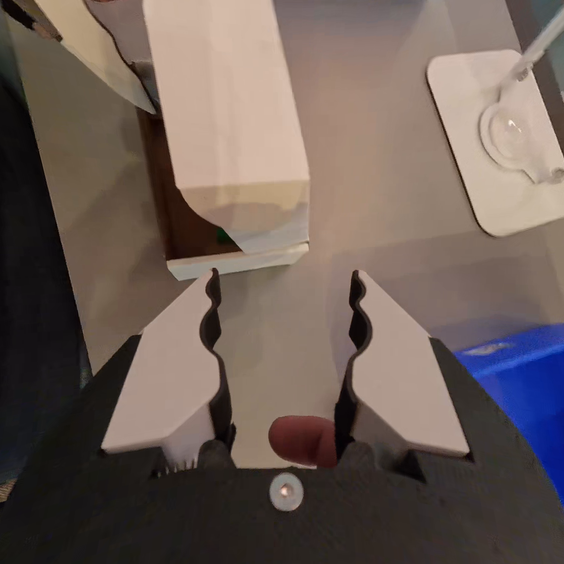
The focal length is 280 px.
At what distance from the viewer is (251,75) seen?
0.392 feet

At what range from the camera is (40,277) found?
8.89 inches

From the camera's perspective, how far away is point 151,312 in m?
0.235

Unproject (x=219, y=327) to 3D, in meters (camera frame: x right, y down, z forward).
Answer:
(-0.024, 0.018, 0.109)

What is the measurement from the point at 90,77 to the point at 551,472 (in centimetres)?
60.7

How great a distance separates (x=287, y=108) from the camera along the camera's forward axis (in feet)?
0.394

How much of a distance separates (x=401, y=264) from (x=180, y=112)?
254 mm

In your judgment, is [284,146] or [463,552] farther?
[284,146]

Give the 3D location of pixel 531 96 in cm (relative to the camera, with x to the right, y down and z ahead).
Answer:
(32.4, -23.8, 37.7)

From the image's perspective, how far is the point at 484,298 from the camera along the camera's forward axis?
1.030 feet

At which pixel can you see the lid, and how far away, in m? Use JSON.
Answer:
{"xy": [226, 85], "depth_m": 0.117}

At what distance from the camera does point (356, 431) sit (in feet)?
0.231

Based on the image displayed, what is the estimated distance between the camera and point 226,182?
10.9 centimetres

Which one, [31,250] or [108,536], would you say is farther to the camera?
[31,250]

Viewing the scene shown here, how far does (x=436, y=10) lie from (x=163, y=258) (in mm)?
450

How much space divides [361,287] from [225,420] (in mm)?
74

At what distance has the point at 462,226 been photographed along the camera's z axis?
1.062 feet

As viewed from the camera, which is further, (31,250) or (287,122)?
(31,250)
